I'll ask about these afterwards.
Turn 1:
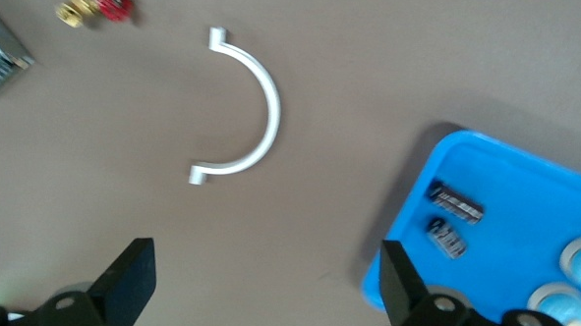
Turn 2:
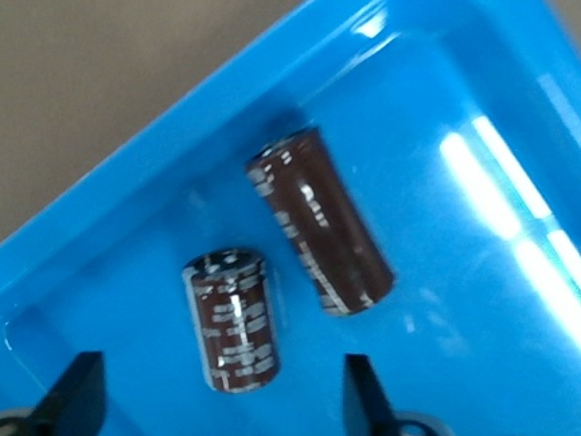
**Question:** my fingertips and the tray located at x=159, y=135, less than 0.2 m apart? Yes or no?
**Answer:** Yes

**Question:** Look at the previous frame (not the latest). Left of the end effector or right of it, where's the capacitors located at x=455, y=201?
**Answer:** Right

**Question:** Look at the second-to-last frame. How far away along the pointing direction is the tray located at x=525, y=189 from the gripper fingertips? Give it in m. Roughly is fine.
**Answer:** 0.30 m

